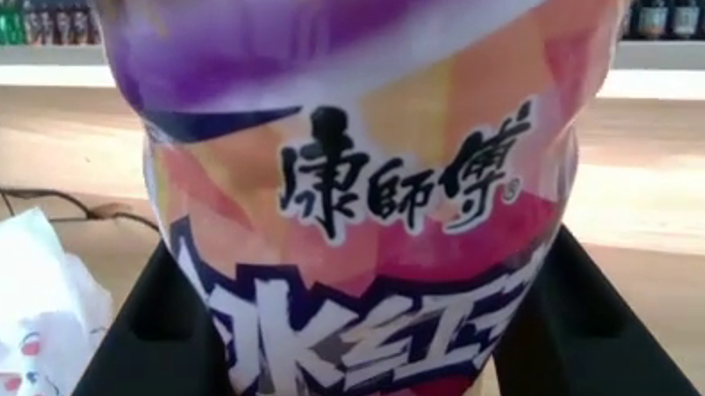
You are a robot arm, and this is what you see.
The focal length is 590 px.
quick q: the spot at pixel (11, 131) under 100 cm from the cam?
yes

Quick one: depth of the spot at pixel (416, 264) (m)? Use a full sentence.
The camera is separated from the spot at pixel (416, 264) by 0.068 m.

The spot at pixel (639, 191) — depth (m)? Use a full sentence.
Looking through the camera, the spot at pixel (639, 191) is about 0.523 m away.

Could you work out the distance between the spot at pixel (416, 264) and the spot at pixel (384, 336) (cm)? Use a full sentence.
Going straight from the spot at pixel (416, 264) to the spot at pixel (384, 336) covers 1.2 cm.

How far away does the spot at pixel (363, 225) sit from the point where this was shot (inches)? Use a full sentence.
The estimated depth of the spot at pixel (363, 225) from the camera is 2.5 in.

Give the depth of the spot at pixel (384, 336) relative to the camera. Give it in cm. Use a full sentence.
From the viewpoint of this photo, the spot at pixel (384, 336) is 7.3 cm away.

